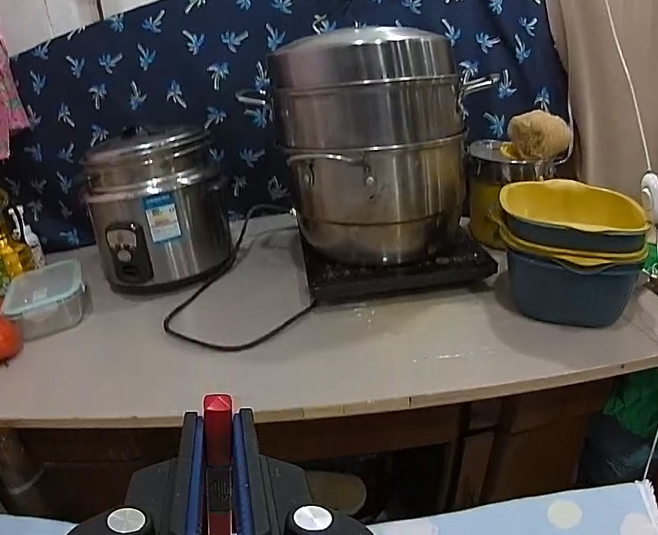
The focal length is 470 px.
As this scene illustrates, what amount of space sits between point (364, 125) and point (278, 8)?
445 mm

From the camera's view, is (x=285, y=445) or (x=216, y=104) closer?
(x=285, y=445)

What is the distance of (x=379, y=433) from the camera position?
65.1cm

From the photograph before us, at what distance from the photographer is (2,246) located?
761 mm

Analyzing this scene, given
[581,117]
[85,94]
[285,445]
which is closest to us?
[285,445]

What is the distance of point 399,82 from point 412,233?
0.685 feet

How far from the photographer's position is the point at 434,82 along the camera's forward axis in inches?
23.02

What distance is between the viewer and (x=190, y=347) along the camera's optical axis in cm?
61.5

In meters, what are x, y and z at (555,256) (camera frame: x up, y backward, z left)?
(0.019, -0.531, -0.278)

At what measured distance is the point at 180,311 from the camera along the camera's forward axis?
2.323ft

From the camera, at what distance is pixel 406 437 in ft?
2.18

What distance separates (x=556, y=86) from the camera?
83.1 centimetres

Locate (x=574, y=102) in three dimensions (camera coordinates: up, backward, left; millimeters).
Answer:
(331, -821, -506)

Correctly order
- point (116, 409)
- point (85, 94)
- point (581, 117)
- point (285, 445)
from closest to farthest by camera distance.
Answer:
point (116, 409) → point (285, 445) → point (581, 117) → point (85, 94)

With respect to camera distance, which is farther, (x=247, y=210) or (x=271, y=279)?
(x=247, y=210)

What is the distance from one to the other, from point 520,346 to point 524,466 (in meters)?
0.31

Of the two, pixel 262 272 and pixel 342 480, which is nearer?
pixel 262 272

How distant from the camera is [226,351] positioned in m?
0.59

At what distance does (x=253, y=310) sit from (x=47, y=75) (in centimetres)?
71.9

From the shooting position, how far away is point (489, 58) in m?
0.86

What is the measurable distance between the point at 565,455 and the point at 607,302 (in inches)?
13.56

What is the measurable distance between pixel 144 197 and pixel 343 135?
1.076 feet

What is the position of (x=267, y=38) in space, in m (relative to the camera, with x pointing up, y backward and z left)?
(0.461, -0.872, 0.102)
